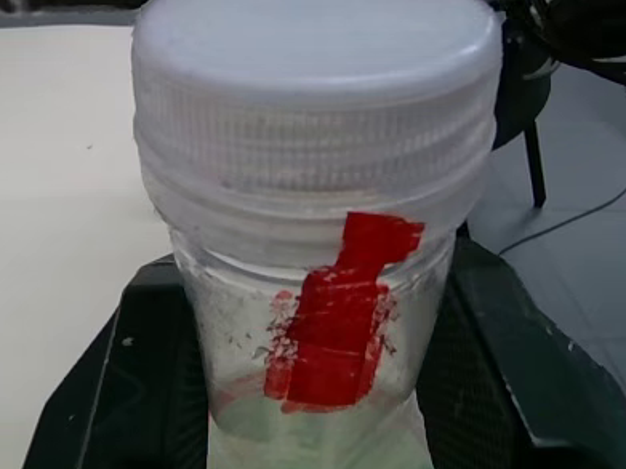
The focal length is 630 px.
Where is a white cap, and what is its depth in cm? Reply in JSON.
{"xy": [330, 125], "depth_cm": 5.2}
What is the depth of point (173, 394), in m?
0.06
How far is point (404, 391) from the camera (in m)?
0.07
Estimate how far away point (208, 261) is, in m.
0.06
